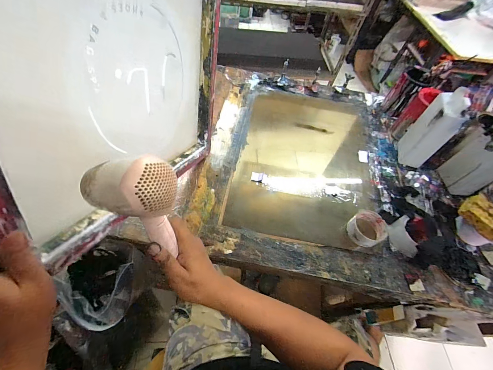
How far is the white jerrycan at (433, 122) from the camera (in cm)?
66.9
